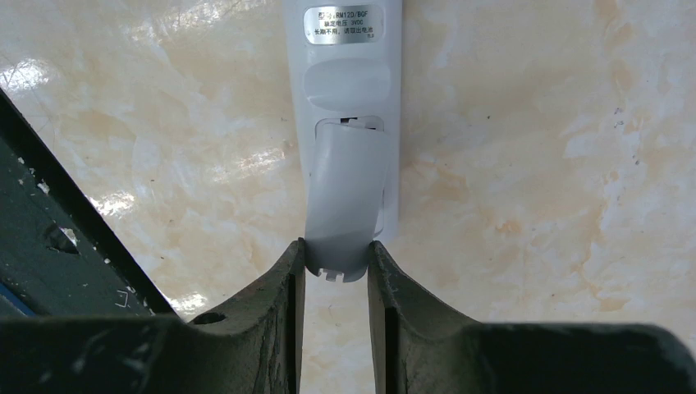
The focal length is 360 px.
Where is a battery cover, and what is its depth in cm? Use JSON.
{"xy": [345, 206], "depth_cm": 13.1}
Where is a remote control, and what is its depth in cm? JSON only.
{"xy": [351, 82], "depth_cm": 13.3}
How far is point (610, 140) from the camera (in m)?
0.177
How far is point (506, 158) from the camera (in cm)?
17.8
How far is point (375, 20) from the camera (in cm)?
12.3
